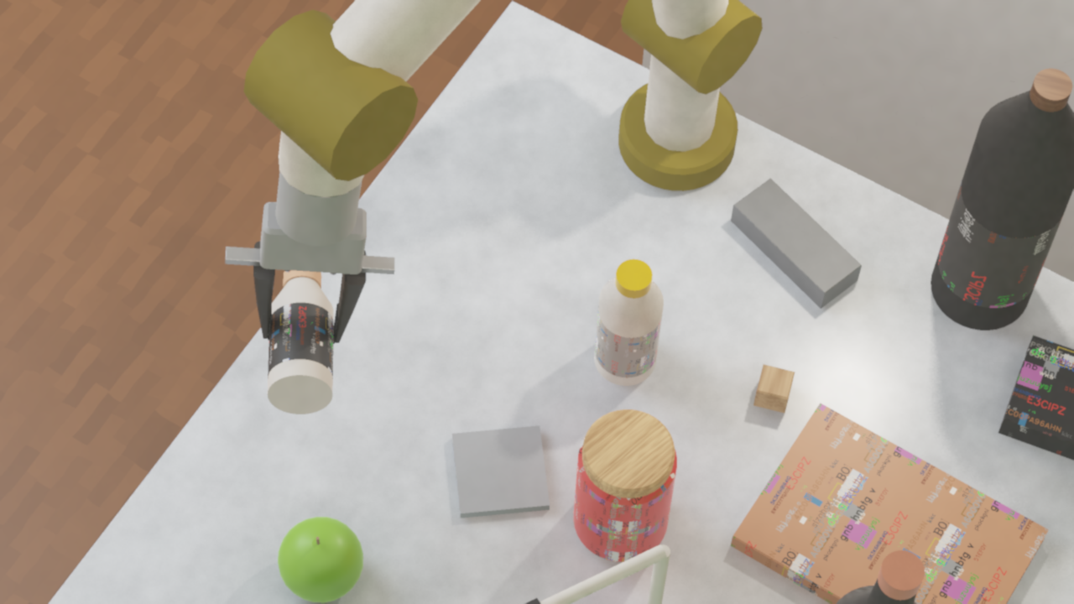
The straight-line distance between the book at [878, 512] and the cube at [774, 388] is fourteen centimetres.
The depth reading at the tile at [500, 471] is one hundred ninety-nine centimetres.
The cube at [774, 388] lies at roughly two hundred two centimetres from the camera.
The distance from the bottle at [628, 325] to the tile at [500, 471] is seventeen centimetres.
